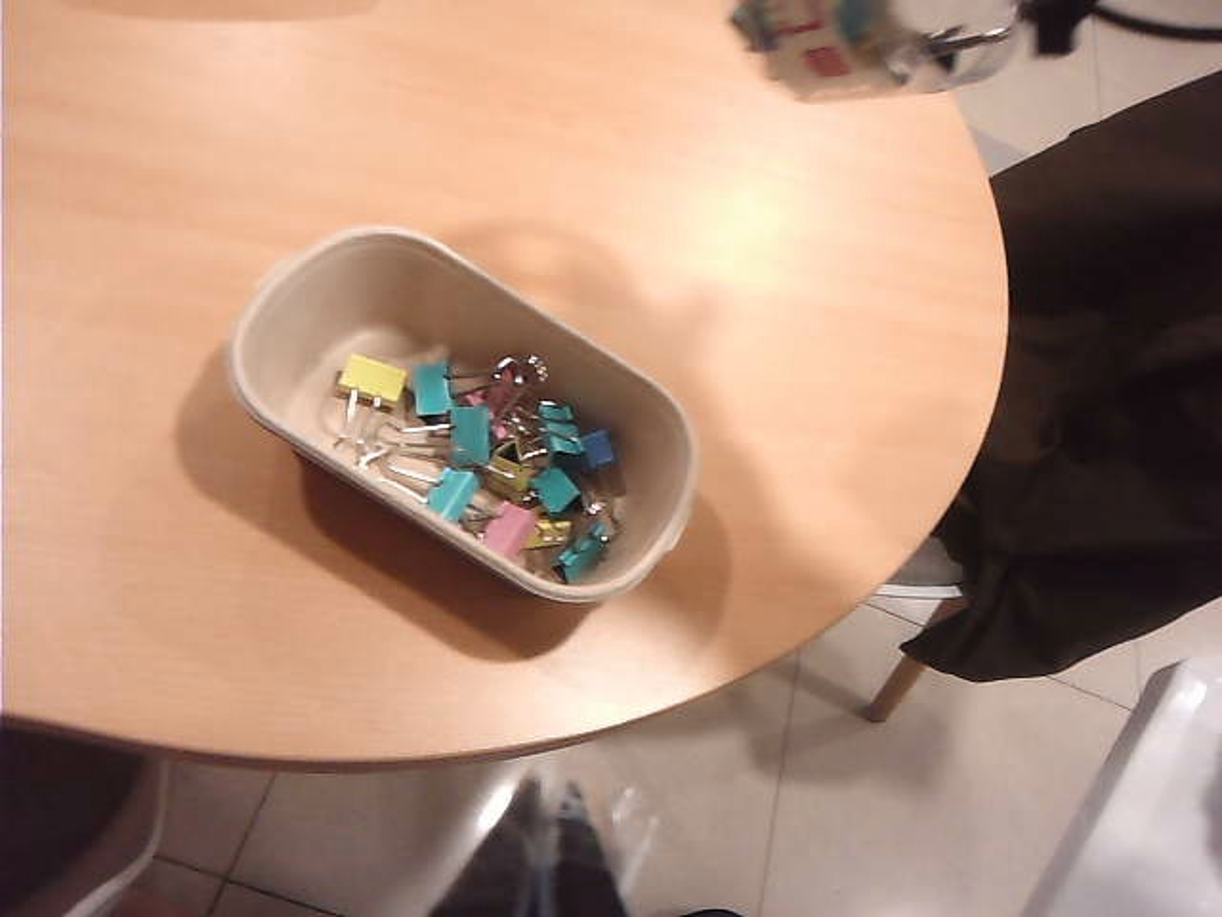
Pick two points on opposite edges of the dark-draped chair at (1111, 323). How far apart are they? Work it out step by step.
Physical size ≈ 52.6 cm
Edges: (1041, 673), (1158, 96)
Size in pixels = √((1158 - 1041)² + (673 - 96)²) = 589 px
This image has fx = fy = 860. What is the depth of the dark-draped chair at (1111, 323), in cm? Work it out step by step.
Depth = focal length × physical size / size in pixels = 860 × 52.6 / 589 = 76.8 cm
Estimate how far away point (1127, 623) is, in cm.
76.0
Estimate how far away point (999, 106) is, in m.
2.029
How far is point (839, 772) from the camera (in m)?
1.159
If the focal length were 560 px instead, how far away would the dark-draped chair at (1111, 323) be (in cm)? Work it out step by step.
Depth = focal length × physical size / size in pixels = 560 × 52.6 / 589 = 50.0 cm
